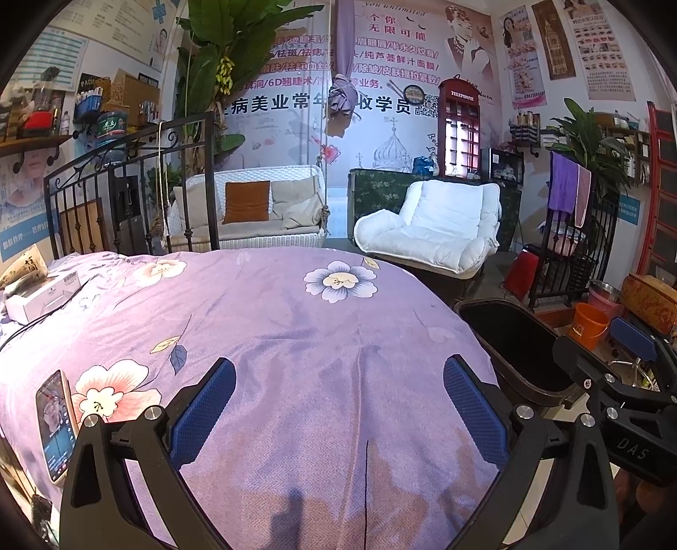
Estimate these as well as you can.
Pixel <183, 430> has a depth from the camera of 60mm.
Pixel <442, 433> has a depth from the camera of 188mm.
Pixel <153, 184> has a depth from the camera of 1921mm.
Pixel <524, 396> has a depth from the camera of 268mm.
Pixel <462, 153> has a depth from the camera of 2469mm.
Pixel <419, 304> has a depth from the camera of 410mm.
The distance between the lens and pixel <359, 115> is 2311mm.
